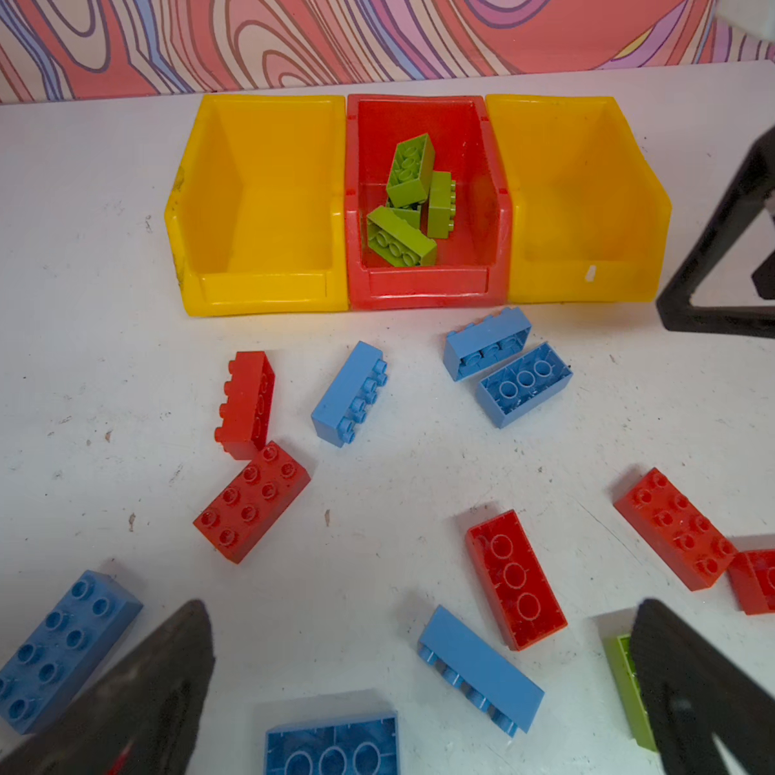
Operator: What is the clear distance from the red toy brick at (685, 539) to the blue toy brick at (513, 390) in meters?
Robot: 0.075
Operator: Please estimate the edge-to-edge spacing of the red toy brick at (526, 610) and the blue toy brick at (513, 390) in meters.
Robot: 0.059
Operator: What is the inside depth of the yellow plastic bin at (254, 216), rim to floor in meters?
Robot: 0.076
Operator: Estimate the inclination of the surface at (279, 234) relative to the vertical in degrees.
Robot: 90
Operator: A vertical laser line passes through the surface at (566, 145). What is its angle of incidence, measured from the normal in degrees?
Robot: 89
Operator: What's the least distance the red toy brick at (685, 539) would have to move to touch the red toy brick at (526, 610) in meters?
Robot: 0.065
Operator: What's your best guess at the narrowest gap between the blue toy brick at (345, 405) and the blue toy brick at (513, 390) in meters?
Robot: 0.067
